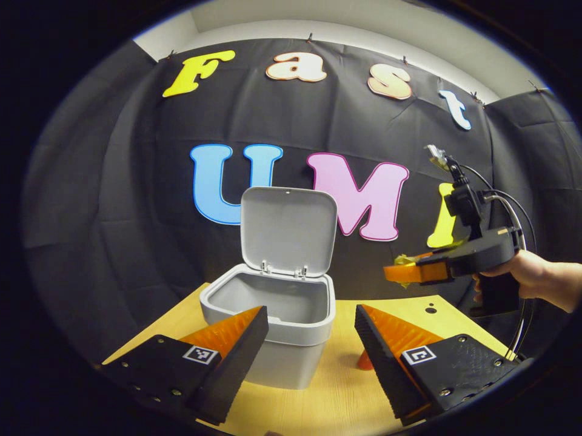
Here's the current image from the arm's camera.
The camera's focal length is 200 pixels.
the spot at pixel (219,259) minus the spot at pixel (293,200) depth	33 cm
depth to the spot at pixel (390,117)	56 cm
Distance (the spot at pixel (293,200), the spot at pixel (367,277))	51 cm
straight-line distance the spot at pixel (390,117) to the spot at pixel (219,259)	89 cm
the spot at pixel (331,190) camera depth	62 cm
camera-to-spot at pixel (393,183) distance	60 cm
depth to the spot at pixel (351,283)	69 cm
